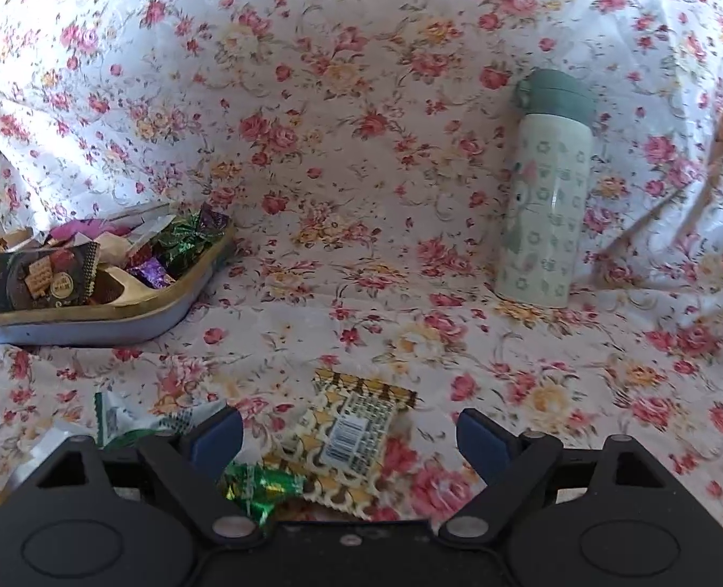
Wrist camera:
Which lies at the greater depth: the point at [60, 467] or the point at [212, 268]?
Answer: point at [212, 268]
Depth estimate for the point at [59, 121], please. Measure in millimeters.
Answer: 323
Which sits in front relative to the camera, the point at [651, 347] or the point at [29, 208]?
Answer: point at [651, 347]
Estimate the distance between the camera and the point at [529, 250]. Measure in millimeters.
Answer: 277
What distance separates the point at [343, 18] from the camera? Measure in millimeters.
Answer: 243
How far is it from the point at [212, 268] over to the point at [529, 250]? Measure in millimeters.
Answer: 241
Now find how far the point at [60, 467] is from the point at [651, 347]. Measure in millimeters.
Answer: 311
